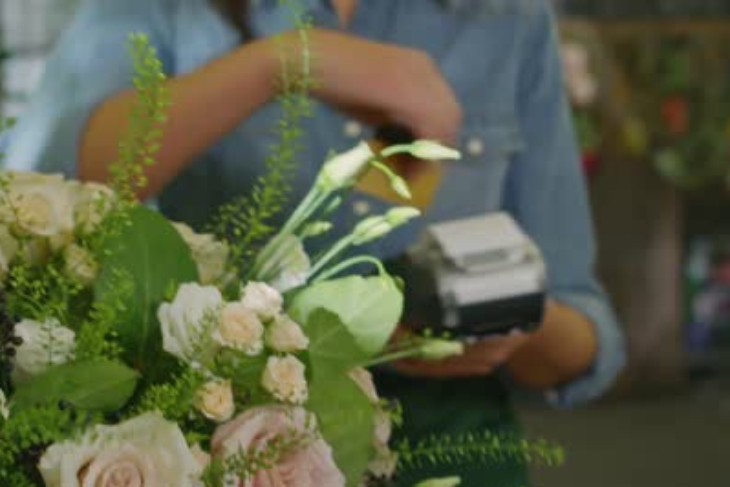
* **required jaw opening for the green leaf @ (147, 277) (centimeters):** 4
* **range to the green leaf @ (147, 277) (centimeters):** 97
